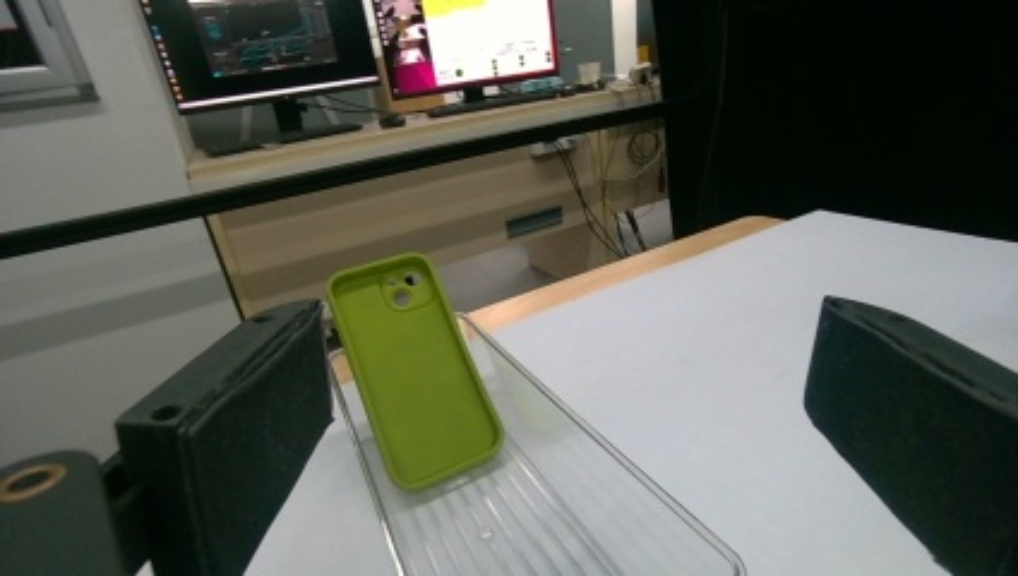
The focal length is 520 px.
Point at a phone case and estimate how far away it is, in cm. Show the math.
Location: (435, 426)
Endpoints: (371, 265), (454, 474)
Apparent size = sqrt((454 - 371)^2 + (474 - 265)^2) = 225 px
Actual size ≈ 15.4 cm
Depth = focal length * actual size / apparent size = 520 * 15.4 / 225 = 35.6 cm
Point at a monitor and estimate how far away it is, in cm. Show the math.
Location: (462, 44)
Endpoints: (382, 51), (555, 51)
Apparent size = 555 - 382 = 173 px
Actual size ≈ 62.6 cm
Depth = focal length * actual size / apparent size = 520 * 62.6 / 173 = 188.2 cm
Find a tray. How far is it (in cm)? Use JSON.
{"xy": [555, 510], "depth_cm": 29.2}
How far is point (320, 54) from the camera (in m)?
1.657
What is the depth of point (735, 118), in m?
1.309
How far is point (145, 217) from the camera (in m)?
0.947
